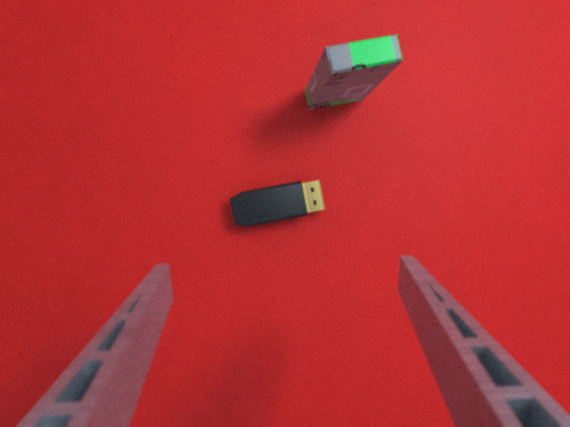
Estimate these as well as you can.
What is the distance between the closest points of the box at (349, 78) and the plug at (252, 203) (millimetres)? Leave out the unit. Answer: 35
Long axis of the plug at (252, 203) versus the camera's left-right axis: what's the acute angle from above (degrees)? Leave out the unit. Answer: 11
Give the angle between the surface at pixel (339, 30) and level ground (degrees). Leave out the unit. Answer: 0
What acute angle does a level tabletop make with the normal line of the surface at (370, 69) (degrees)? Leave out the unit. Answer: 1
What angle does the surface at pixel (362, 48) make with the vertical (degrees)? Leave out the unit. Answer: 90
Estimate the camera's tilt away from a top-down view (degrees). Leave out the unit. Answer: 6
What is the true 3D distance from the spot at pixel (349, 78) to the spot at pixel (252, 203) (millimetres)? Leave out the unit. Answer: 69
